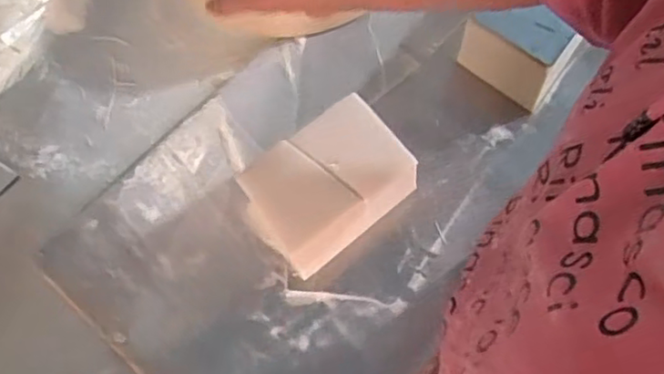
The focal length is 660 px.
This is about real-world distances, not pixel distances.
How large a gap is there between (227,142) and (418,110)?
20.6cm

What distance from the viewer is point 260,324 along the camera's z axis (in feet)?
1.972

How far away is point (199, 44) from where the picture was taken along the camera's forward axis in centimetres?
78.5

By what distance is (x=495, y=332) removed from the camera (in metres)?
0.349

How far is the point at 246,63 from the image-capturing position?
0.764 meters

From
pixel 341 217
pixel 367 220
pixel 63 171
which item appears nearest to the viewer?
pixel 341 217

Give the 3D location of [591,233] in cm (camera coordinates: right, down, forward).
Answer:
(11.6, 2.1, 29.4)

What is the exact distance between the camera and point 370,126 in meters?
0.617

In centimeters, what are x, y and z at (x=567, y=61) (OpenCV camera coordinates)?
(24.5, -13.0, 68.2)

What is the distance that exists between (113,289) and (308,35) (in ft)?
1.150

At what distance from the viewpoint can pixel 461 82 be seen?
714 millimetres

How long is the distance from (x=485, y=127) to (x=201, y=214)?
0.305 m

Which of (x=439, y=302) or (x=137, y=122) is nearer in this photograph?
(x=439, y=302)

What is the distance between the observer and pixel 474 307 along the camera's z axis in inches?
15.49

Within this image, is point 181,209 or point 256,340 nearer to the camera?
point 256,340

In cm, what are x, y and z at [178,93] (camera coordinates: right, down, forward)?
(-17.7, -10.7, 75.1)

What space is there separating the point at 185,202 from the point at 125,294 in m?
0.107

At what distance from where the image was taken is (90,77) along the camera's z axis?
767 millimetres

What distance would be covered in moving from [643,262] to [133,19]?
705mm

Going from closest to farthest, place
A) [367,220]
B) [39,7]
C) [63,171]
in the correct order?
[367,220]
[63,171]
[39,7]

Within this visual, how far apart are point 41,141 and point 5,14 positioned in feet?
0.540

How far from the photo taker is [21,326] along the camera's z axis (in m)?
0.617

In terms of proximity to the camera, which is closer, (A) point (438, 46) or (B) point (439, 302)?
(B) point (439, 302)
